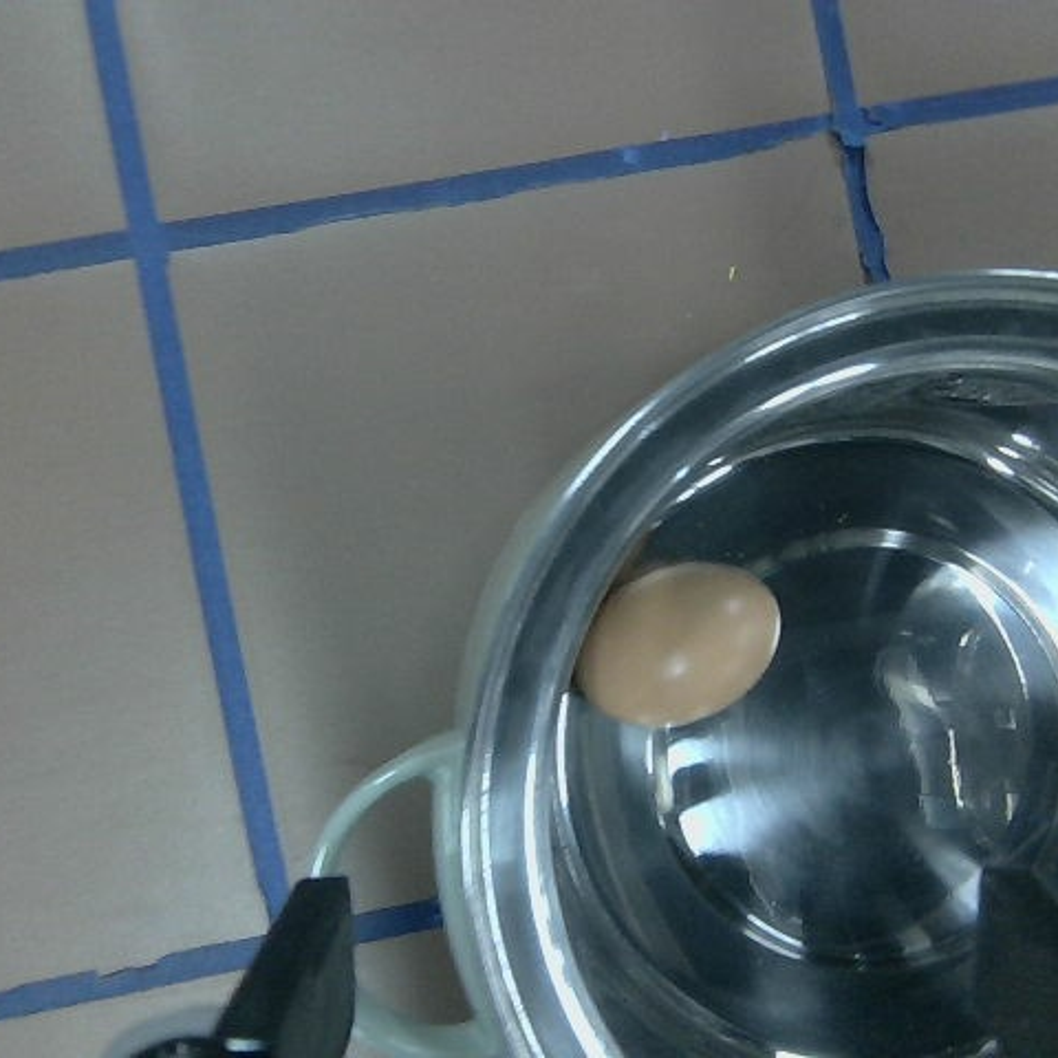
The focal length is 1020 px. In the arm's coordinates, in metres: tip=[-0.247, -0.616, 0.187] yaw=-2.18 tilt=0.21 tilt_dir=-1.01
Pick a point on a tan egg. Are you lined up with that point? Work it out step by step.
Tan egg: pixel (682, 640)
Where the gripper would land: (585, 769)
Offset right in the image ≈ 0.024 m
Offset up in the image ≈ 0.037 m
Image right, in the arm's axes = (cos(yaw), sin(yaw)) = (cos(-2.18), sin(-2.18)) = (-0.572, -0.820)
Image up, in the arm's axes = (-sin(yaw), cos(yaw)) = (0.820, -0.572)
Move = offset right · image right + offset up · image up = 0.024 · (-0.572, -0.820) + 0.037 · (0.820, -0.572) = (0.017, -0.041) m
Goal = tip + move = (-0.247, -0.616) + (0.017, -0.041) = (-0.230, -0.657) m
Length of the move = √(0.017² + (-0.041)²) = 0.044 m
Lined up (within 0.02 m)? 0.044 ≥ 0.02, so no
